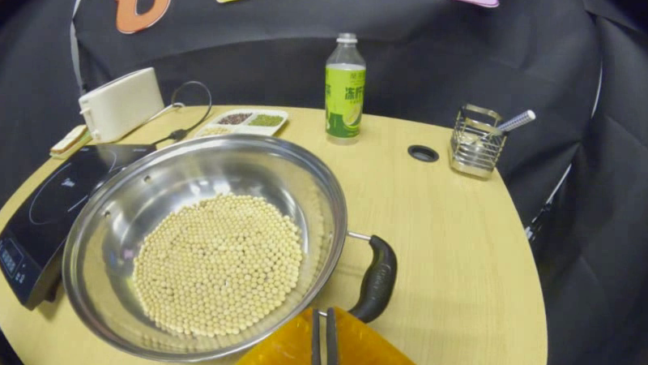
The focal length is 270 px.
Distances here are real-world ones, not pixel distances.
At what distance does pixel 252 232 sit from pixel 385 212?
6.31 inches

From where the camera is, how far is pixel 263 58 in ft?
2.09

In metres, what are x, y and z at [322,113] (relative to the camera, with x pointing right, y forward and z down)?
(-0.002, 0.567, -0.175)

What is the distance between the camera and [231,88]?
2.312 ft

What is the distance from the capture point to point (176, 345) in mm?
135

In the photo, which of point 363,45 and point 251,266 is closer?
point 251,266

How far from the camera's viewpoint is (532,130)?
55.4cm

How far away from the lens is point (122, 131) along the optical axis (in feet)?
1.60

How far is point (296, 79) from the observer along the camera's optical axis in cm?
66.6

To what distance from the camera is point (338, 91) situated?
385mm

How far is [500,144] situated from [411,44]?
385 millimetres

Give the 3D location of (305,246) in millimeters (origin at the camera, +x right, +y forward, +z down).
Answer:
(-17, 237, 68)

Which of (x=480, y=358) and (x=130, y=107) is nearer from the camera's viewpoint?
(x=480, y=358)

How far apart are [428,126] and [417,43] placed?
0.26m

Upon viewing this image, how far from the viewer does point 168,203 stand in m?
0.27

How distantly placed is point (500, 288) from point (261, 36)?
784 mm

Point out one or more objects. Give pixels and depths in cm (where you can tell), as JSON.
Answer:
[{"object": "green bottle", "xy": [343, 91], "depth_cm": 38.3}, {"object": "wire holder", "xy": [478, 140]}, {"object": "steel pot", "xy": [203, 236], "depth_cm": 24.5}, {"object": "divided tray", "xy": [240, 121], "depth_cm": 51.5}, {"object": "black induction cooktop", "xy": [41, 212]}, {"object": "white toaster", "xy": [120, 104], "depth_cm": 45.4}]

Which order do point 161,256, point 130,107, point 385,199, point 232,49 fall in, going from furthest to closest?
point 232,49, point 130,107, point 385,199, point 161,256
